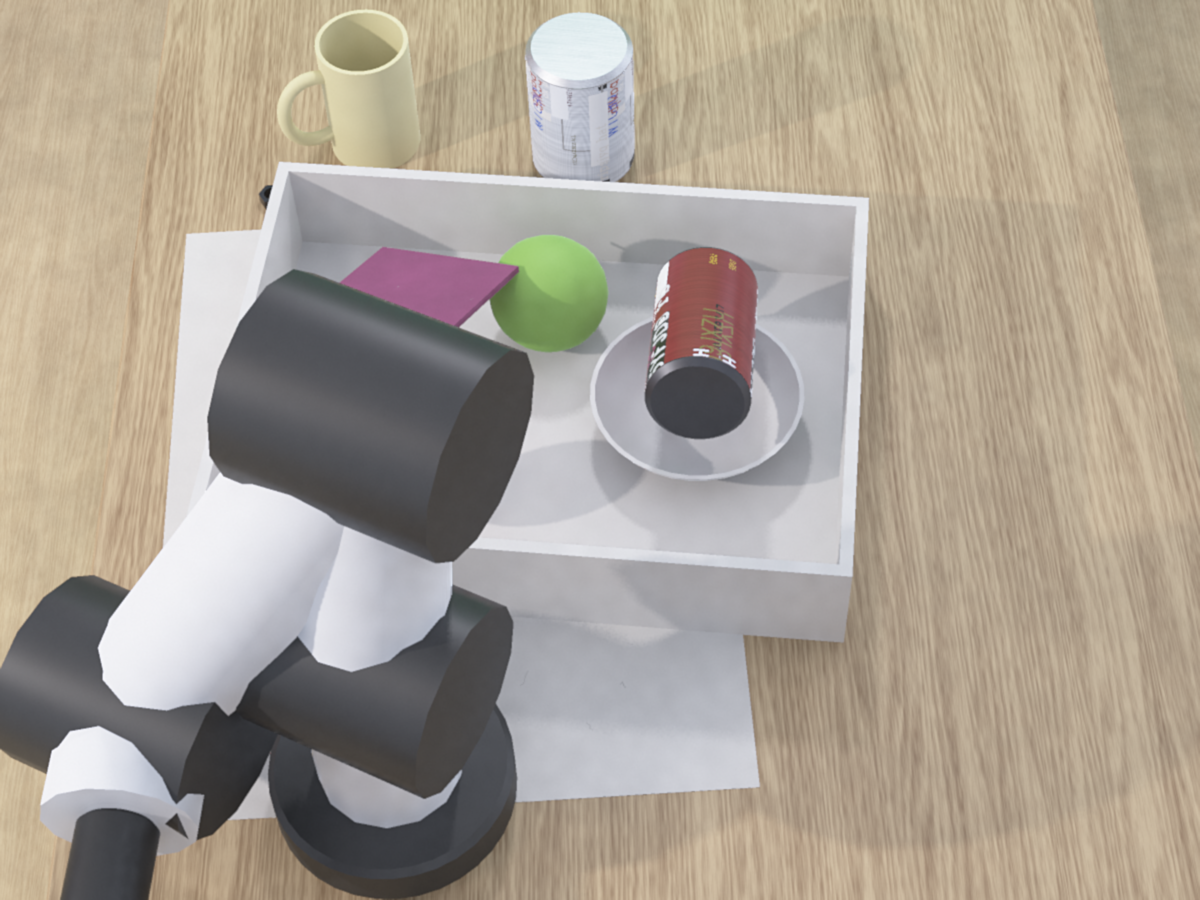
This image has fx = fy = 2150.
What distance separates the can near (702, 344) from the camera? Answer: 1.31 m.
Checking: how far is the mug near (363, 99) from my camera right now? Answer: 1.50 m.
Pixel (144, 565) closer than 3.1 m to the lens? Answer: Yes.
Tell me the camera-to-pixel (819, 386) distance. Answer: 1.44 m.
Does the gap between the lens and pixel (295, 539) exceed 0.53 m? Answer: Yes.
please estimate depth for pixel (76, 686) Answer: 1.13 m.
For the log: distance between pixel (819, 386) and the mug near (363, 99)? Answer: 0.38 m.
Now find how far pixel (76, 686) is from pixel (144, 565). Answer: 0.25 m.
